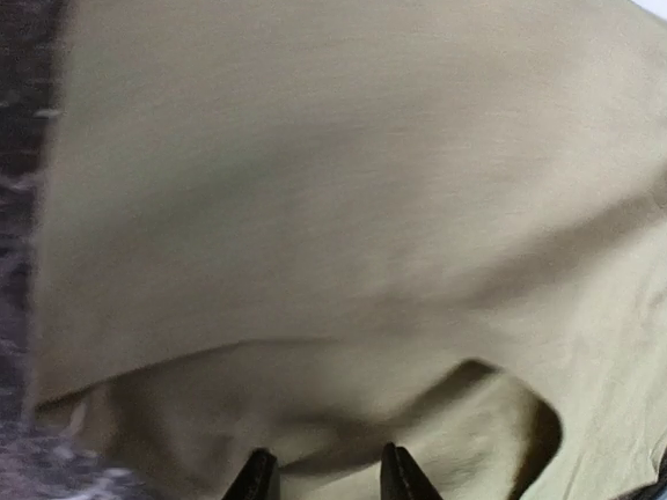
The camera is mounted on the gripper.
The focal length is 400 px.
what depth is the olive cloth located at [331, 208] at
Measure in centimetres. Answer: 8 cm.
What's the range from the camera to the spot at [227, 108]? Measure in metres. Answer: 0.07 m.
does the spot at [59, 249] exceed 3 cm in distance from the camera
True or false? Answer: True.
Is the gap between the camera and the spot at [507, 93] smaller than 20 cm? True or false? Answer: True.
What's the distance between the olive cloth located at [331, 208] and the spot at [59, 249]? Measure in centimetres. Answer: 6 cm.
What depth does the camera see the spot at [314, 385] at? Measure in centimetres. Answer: 9 cm.
